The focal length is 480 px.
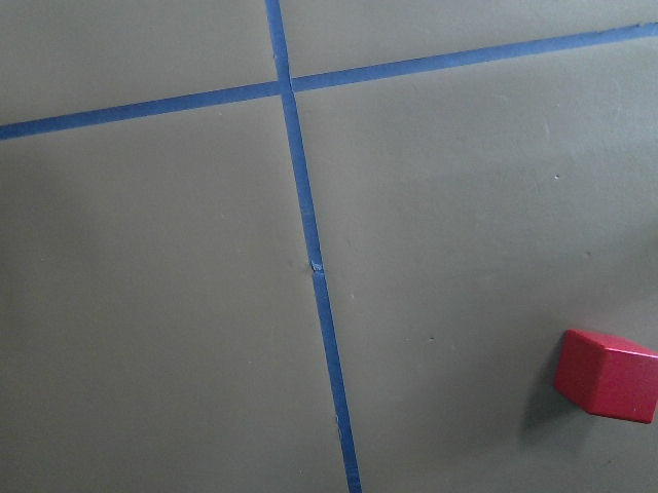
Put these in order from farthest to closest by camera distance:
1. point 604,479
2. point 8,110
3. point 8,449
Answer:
1. point 604,479
2. point 8,449
3. point 8,110

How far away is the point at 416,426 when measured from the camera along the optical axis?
0.37 meters

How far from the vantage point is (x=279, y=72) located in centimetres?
34.3

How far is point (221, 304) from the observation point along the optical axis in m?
0.36

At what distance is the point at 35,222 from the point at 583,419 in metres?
0.44

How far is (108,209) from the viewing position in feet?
1.14

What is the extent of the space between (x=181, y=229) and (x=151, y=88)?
0.10m

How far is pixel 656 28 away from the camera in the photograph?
35.2cm

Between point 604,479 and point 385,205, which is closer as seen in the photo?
point 385,205

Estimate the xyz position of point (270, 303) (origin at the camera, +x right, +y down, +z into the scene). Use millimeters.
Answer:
(-44, 41, 359)

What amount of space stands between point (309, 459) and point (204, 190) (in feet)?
0.73

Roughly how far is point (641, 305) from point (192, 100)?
0.37 m

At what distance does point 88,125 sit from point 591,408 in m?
0.40

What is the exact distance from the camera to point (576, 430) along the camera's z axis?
38.0 centimetres

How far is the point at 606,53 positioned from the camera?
1.157 feet

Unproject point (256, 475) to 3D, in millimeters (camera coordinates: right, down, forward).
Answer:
(-57, 175, 371)

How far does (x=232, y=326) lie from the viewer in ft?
1.18

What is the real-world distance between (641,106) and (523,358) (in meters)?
0.21

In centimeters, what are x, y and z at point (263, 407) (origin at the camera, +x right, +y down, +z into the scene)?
(-5.0, 12.1, 36.6)

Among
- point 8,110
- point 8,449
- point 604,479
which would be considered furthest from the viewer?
point 604,479

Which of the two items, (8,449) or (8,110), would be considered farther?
(8,449)

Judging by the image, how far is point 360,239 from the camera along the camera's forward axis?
0.36m
